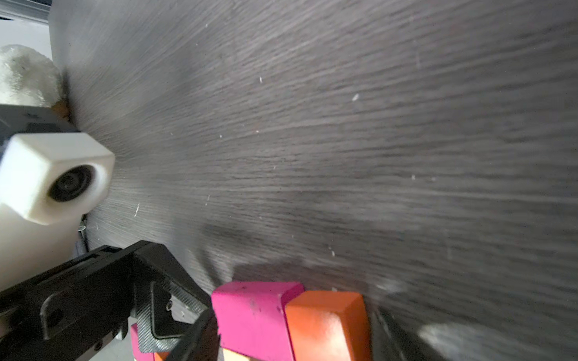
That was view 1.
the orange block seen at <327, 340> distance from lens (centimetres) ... 9.4
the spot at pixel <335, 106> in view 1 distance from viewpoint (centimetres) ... 9.8
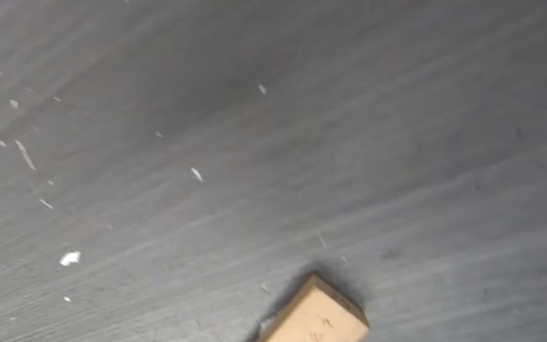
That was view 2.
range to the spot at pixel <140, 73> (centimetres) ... 16.9
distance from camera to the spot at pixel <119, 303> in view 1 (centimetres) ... 17.0
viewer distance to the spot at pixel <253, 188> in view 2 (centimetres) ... 17.1
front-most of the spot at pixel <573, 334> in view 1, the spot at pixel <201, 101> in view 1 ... spot at pixel <573, 334> in view 1
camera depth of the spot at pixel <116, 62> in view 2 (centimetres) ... 16.9
